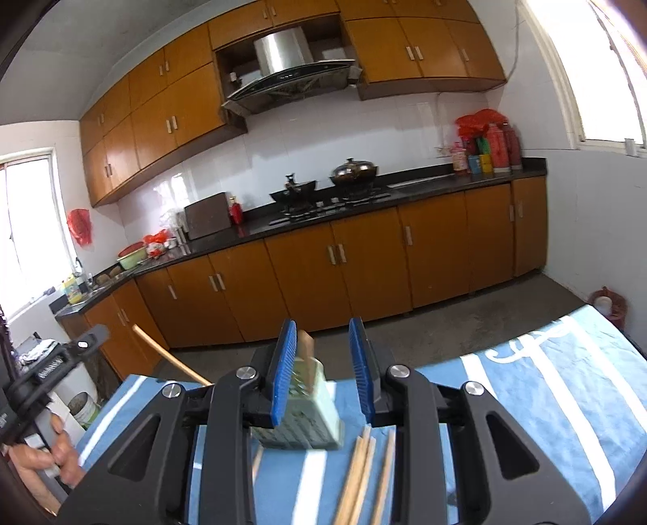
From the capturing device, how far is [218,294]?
5.032ft

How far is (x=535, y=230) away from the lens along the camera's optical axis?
1260mm

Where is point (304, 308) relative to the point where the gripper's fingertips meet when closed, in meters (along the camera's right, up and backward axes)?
(-0.118, -0.253, -1.412)

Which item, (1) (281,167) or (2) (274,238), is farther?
(1) (281,167)

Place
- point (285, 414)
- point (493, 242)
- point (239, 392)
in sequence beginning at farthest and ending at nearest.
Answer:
point (493, 242)
point (285, 414)
point (239, 392)

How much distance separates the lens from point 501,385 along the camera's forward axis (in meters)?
0.292

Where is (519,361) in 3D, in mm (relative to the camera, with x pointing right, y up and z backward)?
(349, -177, -318)

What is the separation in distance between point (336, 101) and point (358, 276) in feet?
4.299

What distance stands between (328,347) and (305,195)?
0.962m

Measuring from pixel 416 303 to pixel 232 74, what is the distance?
7.071ft

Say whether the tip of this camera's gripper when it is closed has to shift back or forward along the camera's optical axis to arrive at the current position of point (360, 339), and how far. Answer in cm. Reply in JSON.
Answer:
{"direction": "back", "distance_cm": 2.9}

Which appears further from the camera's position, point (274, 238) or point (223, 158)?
point (223, 158)

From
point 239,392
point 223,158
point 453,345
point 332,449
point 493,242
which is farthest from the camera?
point 223,158

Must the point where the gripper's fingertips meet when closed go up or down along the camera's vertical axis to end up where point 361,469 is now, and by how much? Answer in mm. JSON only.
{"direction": "down", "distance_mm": 240}

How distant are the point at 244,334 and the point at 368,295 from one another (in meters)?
0.900

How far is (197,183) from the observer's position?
1866 mm

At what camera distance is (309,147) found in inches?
68.48

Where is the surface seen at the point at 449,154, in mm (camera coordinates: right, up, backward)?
(1001, 861, -1677)

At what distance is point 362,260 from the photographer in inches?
55.55

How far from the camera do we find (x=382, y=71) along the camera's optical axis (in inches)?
47.00

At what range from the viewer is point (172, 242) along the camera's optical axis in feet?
6.339

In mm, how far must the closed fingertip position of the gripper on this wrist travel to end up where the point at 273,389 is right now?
59

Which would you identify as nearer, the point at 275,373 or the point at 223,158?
the point at 275,373

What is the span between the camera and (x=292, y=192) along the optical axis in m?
1.438

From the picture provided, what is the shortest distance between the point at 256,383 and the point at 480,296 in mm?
1811

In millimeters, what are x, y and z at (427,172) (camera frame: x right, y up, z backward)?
(803, 699, -1729)

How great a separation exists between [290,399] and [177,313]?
1.747 metres
